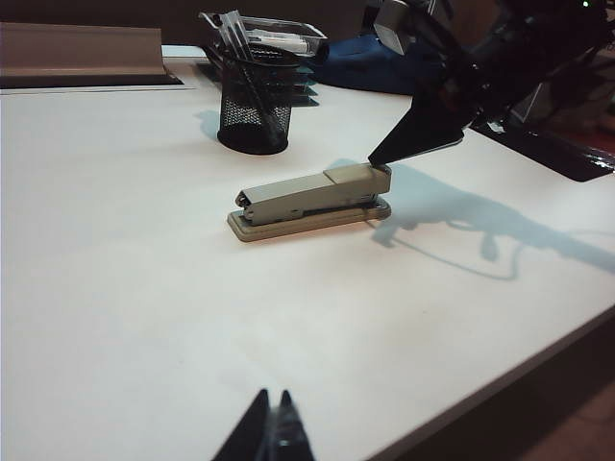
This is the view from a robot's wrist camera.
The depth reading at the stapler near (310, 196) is 37.1 centimeters.
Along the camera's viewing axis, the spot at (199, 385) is 24.2 centimeters out.
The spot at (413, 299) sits 33.1 centimeters from the camera.
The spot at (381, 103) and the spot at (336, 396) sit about 57.2 centimeters from each other.
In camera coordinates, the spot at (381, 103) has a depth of 72.4 centimeters.
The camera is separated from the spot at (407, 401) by 25.5 centimeters.
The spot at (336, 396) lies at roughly 25.1 centimeters from the camera.
